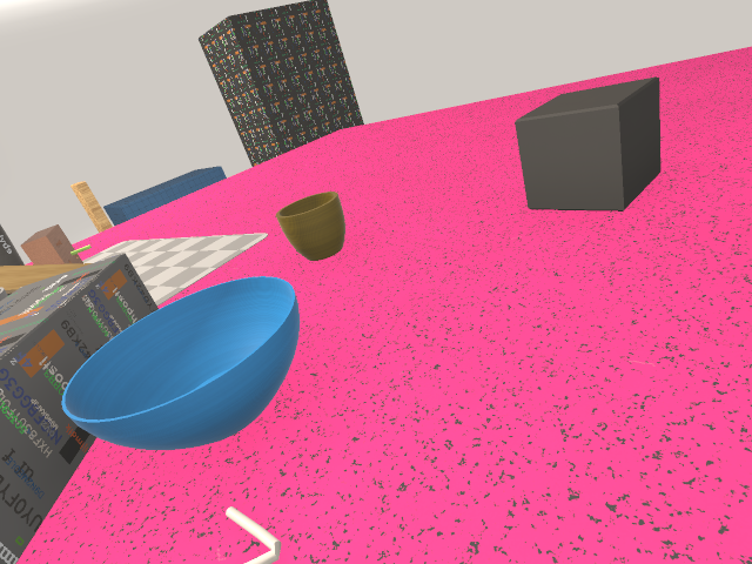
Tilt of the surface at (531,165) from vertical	0°
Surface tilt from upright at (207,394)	6°
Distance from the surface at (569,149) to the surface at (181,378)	23 cm
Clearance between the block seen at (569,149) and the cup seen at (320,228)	12 cm
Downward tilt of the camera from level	25°
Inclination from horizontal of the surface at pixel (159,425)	76°
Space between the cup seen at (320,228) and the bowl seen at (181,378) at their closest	9 cm
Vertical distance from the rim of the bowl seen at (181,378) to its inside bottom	4 cm
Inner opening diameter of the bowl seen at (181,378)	9 cm
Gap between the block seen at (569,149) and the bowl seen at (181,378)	17 cm
